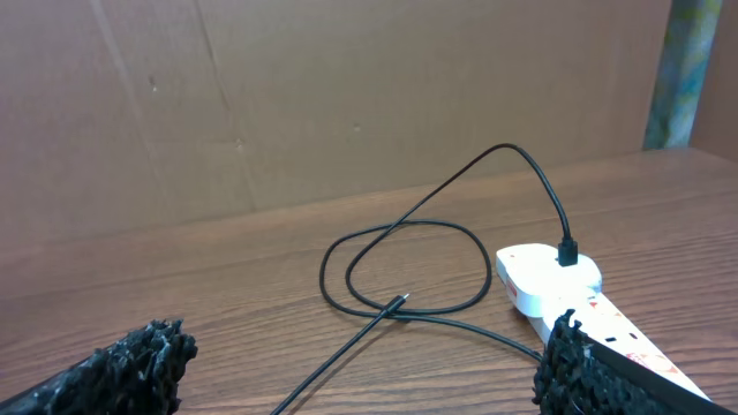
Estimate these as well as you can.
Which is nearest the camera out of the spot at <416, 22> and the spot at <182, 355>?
spot at <182, 355>
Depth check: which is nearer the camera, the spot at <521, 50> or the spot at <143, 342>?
spot at <143, 342>
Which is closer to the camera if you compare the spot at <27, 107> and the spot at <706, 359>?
spot at <706, 359>
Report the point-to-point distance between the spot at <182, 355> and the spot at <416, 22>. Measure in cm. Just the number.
55.3
